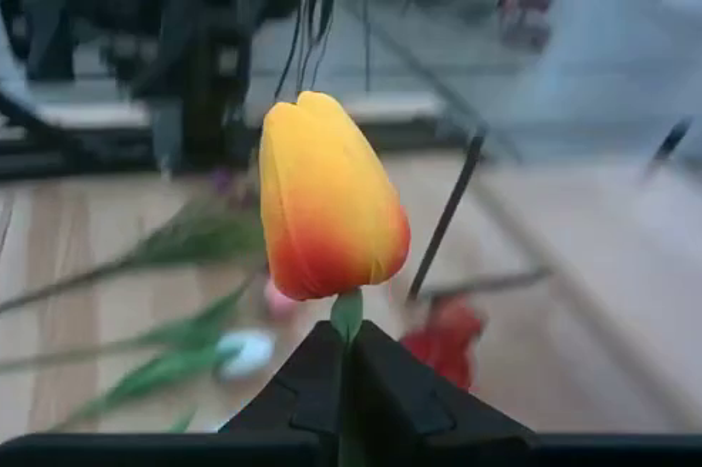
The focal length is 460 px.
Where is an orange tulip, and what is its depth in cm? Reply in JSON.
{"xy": [336, 234], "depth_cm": 9.6}
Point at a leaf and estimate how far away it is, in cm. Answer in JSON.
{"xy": [346, 315], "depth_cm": 10.2}
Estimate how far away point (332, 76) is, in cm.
280.7
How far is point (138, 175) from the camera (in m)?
0.549
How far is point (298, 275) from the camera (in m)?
0.099
